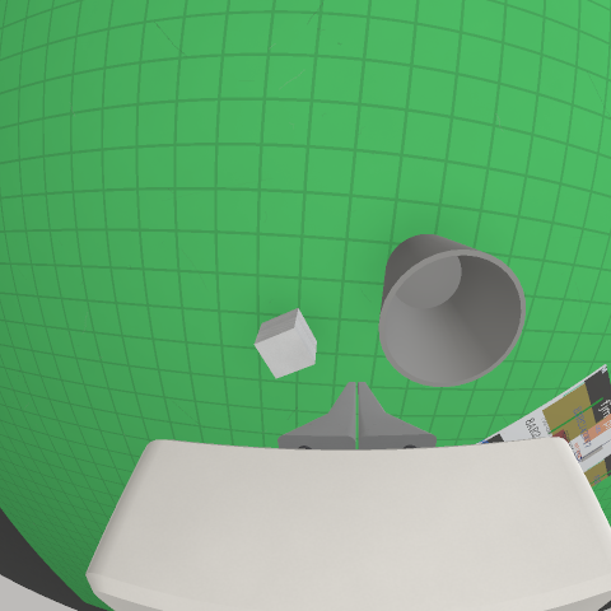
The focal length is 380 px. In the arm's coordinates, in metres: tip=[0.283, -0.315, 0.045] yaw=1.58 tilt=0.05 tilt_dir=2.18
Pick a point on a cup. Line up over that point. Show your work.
Cup: pixel (448, 311)
Going straight down, the gripper lands at: (349, 297)
Gap right in the picture ~ 0.069 m
Gap up in the picture ~ -0.006 m
Picture right, in the arm's axes = (cos(yaw), sin(yaw)) = (cos(1.58), sin(1.58)) = (-0.009, 1.000)
Picture up, in the arm's axes = (-sin(yaw), cos(yaw)) = (-1.000, -0.009)
Move = gap right * picture right + gap up * picture up = 0.069 * (-0.009, 1.000) + (-0.006) * (-1.000, -0.009) = (0.005, 0.069) m
Goal = tip + move = (0.283, -0.315) + (0.005, 0.069) = (0.288, -0.246) m
Distance to move = sqrt(0.005**2 + 0.069**2) = 0.069 m
Lined up to begin with (within 0.02 m)? 0.069 >= 0.02, so no
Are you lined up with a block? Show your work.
Block: pixel (287, 344)
Going straight down, the gripper lands at: (349, 297)
Gap right in the picture ~ -0.042 m
Gap up in the picture ~ -0.019 m
Picture right, in the arm's axes = (cos(yaw), sin(yaw)) = (cos(1.58), sin(1.58)) = (-0.009, 1.000)
Picture up, in the arm's axes = (-sin(yaw), cos(yaw)) = (-1.000, -0.009)
Move = gap right * picture right + gap up * picture up = -0.042 * (-0.009, 1.000) + (-0.019) * (-1.000, -0.009) = (0.019, -0.042) m
Goal = tip + move = (0.283, -0.315) + (0.019, -0.042) = (0.302, -0.357) m
Distance to move = sqrt(0.019**2 + (-0.042)**2) = 0.046 m
Lined up (within 0.02 m)? 0.046 >= 0.02, so no
